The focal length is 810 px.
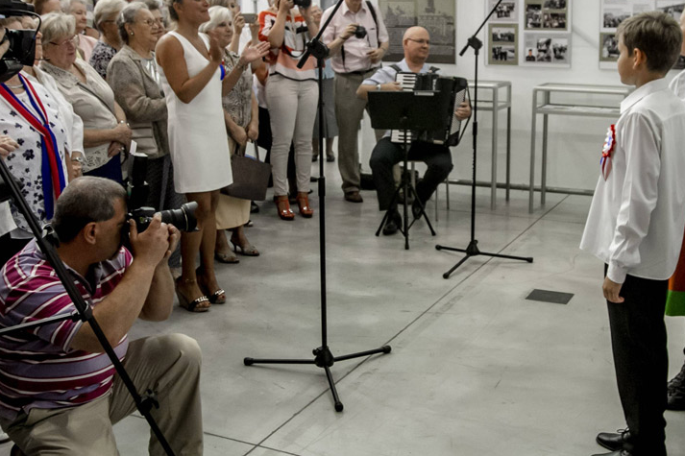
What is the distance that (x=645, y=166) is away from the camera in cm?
240

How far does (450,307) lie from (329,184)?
10.5ft

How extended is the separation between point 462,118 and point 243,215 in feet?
5.78

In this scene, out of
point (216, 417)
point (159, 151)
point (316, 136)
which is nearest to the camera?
point (216, 417)

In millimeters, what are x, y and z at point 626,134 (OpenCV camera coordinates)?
(878, -287, 2426)

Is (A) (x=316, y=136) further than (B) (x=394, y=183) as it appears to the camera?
Yes

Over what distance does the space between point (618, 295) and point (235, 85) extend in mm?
3336

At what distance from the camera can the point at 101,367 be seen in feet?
8.16

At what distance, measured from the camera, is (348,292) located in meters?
4.60

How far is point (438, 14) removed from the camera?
6577 mm

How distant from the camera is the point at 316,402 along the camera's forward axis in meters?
3.33

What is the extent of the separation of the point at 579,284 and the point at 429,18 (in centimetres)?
296

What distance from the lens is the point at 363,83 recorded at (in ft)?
19.5

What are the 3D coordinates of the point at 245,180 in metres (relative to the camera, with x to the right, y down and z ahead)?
(-0.57, -0.29, 4.89)

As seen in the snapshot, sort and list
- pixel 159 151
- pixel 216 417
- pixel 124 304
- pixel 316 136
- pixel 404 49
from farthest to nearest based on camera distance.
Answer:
pixel 316 136
pixel 404 49
pixel 159 151
pixel 216 417
pixel 124 304

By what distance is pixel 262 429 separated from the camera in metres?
3.13

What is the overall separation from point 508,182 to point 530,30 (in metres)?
1.25

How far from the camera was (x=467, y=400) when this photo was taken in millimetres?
3292

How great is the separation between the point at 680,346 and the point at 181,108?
271 centimetres

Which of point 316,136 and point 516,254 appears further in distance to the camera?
point 316,136

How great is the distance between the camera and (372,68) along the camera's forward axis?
645 cm

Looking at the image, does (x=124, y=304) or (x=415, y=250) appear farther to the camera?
(x=415, y=250)

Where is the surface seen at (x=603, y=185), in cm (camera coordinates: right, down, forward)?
(85, -14, 257)
